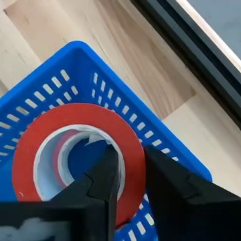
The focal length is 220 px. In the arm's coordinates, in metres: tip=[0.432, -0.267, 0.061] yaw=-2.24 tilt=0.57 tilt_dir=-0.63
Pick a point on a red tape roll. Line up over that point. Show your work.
Red tape roll: pixel (76, 118)
Spot straight below the gripper: (134, 157)
Offset right in the image ≈ -0.027 m
Offset up in the image ≈ 0.017 m
Image right, in the arm's axes = (cos(yaw), sin(yaw)) = (cos(-2.24), sin(-2.24)) = (-0.620, -0.784)
Image up, in the arm's axes = (-sin(yaw), cos(yaw)) = (0.784, -0.620)
Move = offset right × image right + offset up × image up = -0.027 × (-0.620, -0.784) + 0.017 × (0.784, -0.620) = (0.030, 0.011) m
Target = tip + move = (0.432, -0.267) + (0.030, 0.011) = (0.462, -0.256) m
Distance to move = √(0.030² + 0.011²) = 0.032 m
Already lined up (within 0.02 m)? 0.032 ≥ 0.02, so no
